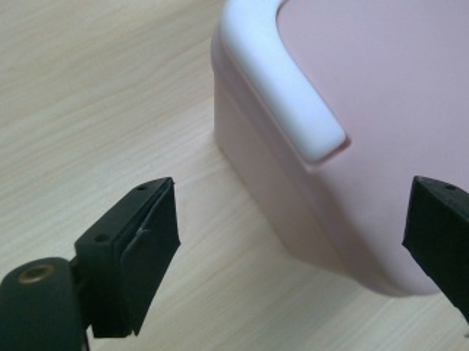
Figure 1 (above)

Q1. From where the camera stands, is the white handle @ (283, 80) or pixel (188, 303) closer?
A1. The white handle @ (283, 80).

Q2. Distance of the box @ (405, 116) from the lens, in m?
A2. 0.131 metres.

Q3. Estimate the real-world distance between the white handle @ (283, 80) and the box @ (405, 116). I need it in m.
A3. 0.056 metres.

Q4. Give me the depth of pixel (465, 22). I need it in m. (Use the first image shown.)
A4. 0.144 metres.

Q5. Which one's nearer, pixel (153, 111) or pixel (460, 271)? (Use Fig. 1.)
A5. Pixel (460, 271).

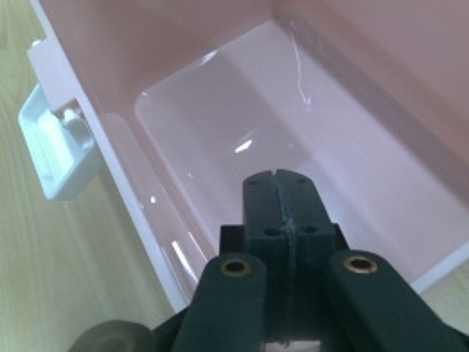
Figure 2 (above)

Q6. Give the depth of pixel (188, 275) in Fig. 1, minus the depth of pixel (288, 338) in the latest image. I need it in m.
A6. 0.174 metres.

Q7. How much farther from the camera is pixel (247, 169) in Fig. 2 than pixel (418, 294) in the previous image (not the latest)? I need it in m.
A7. 0.114 metres.

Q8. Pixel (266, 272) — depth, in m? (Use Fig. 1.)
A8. 0.259 metres.

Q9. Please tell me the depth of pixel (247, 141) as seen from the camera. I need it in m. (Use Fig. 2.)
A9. 0.245 metres.

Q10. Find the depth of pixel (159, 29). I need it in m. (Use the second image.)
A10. 0.251 metres.

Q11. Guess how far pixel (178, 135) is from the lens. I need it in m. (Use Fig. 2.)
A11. 0.256 metres.

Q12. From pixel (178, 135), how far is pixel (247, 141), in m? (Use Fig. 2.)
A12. 0.046 metres.

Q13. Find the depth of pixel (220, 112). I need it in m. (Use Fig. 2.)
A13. 0.259 metres.

